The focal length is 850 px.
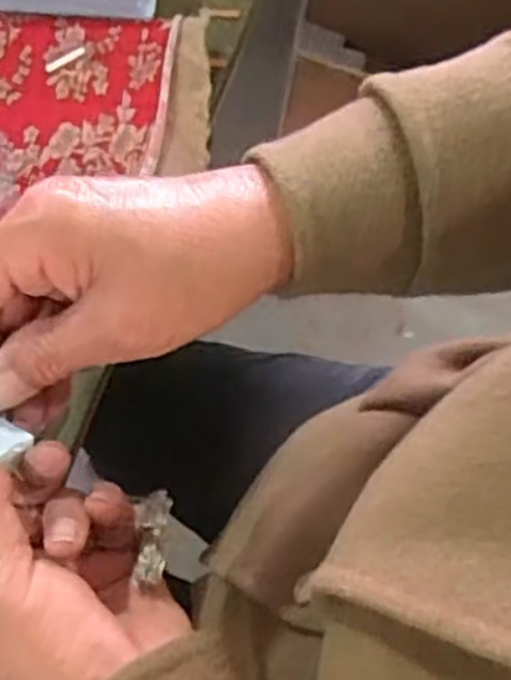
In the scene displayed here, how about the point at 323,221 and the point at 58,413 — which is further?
the point at 58,413

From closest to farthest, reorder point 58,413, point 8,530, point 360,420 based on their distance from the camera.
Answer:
point 8,530 → point 58,413 → point 360,420

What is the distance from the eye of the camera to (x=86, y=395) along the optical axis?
334 millimetres

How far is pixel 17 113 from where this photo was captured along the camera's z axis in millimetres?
435

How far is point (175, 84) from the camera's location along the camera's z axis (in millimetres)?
439

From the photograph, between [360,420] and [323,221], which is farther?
[360,420]

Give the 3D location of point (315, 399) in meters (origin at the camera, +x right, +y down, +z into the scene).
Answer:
(0.040, 0.042, 0.587)

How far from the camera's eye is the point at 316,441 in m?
0.444

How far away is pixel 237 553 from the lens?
0.441m

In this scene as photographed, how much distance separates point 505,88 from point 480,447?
0.124m

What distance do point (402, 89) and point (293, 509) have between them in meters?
0.197

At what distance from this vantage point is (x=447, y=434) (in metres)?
0.254

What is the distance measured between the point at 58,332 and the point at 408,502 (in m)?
0.125

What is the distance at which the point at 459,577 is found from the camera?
231 mm

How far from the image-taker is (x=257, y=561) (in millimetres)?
408

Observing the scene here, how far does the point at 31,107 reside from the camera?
43.6cm

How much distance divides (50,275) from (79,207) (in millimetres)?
24

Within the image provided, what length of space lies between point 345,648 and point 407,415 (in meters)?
0.162

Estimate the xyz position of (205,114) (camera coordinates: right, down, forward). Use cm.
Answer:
(-2.7, -11.2, 44.1)

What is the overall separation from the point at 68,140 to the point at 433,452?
26.2 centimetres

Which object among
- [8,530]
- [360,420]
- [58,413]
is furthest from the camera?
[360,420]

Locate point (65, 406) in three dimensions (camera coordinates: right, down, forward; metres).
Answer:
(-0.075, 0.027, 0.330)
